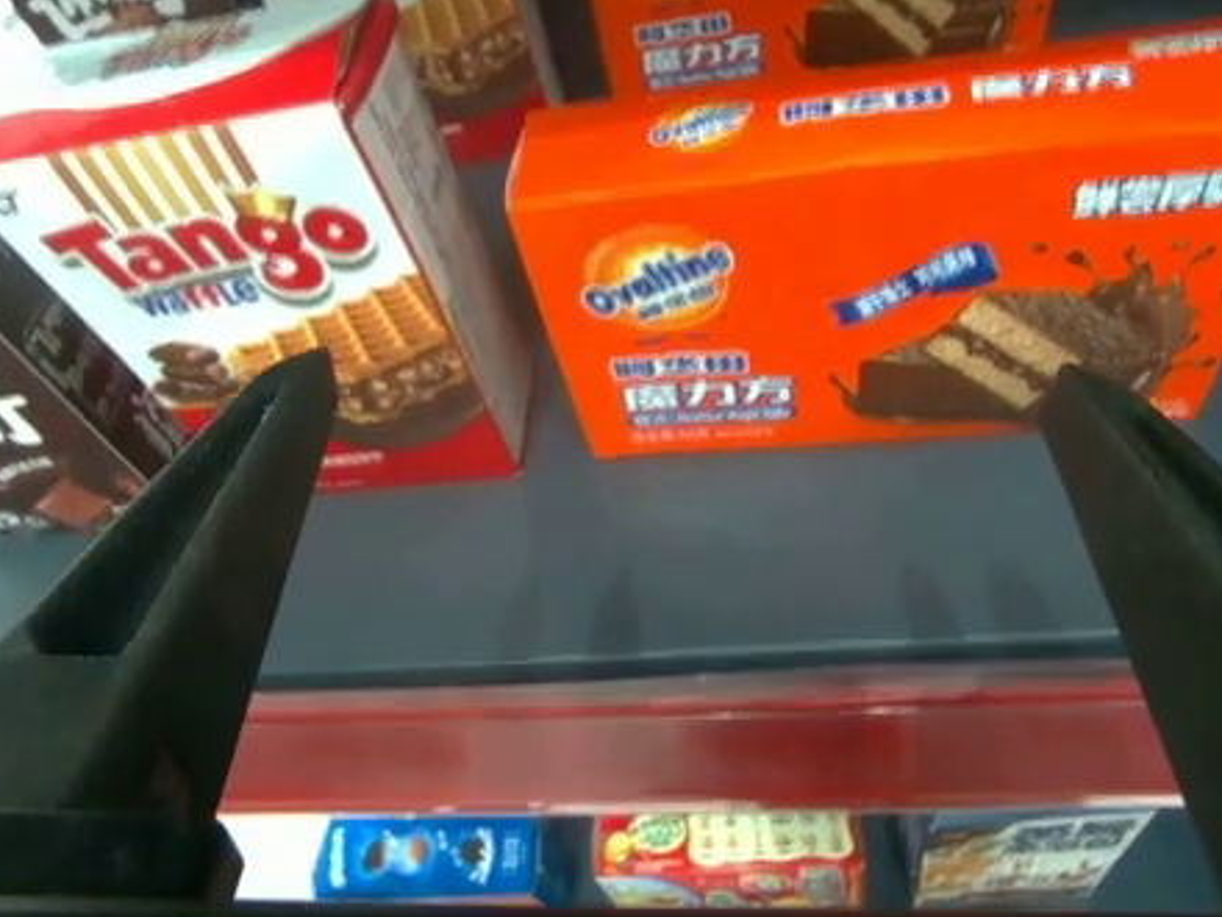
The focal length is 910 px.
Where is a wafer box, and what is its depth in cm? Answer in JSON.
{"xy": [218, 190], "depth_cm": 19.8}
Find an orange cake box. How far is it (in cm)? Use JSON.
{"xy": [834, 259], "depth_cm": 21.3}
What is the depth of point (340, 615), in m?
0.266
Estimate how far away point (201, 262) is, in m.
0.216
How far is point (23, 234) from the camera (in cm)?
21.0
